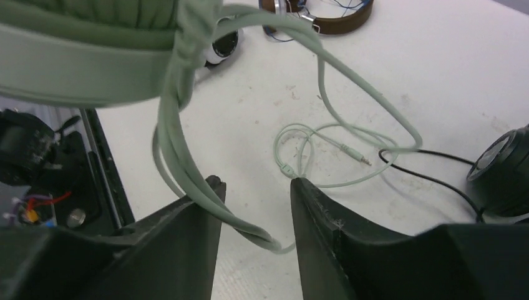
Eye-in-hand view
- With x increasing rightward, is the step dx from the mint green headset at (96, 53) to the image centre positive?
= yes
- If you pull the mint green headset at (96, 53) toward the centre of the photo, on which side of it are you, right or left?
= right
- Would a small rightward step of the gripper, as seen by the wrist camera, shrink its side-to-side gap to the brown headphones at (342, 25)?
= yes
- If the brown headphones at (342, 25) is ranked as more distant from the camera than the mint green headset at (96, 53), is that ranking correct or wrong?
= correct
- If the gripper swept sideways toward the brown headphones at (342, 25), which of its sides, right or left, would the gripper reach first, as seen from the camera?
= left
